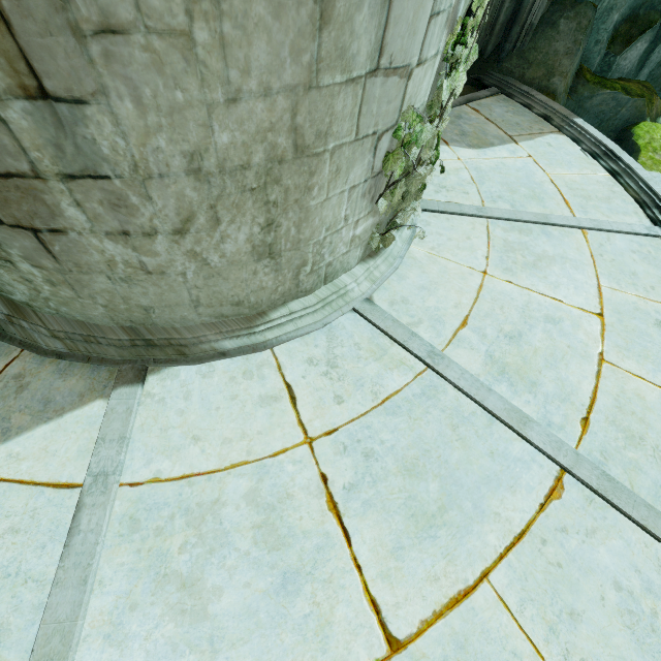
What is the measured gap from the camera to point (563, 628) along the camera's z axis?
2.28 metres

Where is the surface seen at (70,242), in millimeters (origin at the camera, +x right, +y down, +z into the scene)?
(-1725, -587, 2195)

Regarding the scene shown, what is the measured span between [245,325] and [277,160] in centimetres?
156

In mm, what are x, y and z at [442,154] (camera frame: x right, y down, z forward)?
(1918, -3014, 5656)

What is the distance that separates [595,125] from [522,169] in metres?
4.38

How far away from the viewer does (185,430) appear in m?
2.76

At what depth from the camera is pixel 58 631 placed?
2.01m

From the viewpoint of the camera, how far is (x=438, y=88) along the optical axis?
2879 millimetres

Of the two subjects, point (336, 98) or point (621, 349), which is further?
point (621, 349)

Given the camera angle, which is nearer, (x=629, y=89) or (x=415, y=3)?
(x=415, y=3)

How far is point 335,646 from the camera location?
2119mm

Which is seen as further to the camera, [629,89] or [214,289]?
[629,89]

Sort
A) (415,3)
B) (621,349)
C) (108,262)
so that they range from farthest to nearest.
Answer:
(621,349) > (108,262) > (415,3)

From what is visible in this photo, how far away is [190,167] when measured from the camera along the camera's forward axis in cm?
192

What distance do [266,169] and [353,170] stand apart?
2.52ft

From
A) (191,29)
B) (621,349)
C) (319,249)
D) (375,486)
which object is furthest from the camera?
(621,349)

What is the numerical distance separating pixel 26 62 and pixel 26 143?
0.40 meters

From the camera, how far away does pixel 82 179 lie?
1839 mm

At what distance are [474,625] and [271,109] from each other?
3516 millimetres

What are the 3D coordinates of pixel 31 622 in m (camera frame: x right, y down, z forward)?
(-1.85, 1.81, 2.05)

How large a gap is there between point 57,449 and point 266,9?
3.21m

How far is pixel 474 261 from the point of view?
4242mm

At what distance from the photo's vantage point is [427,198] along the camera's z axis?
4898 mm
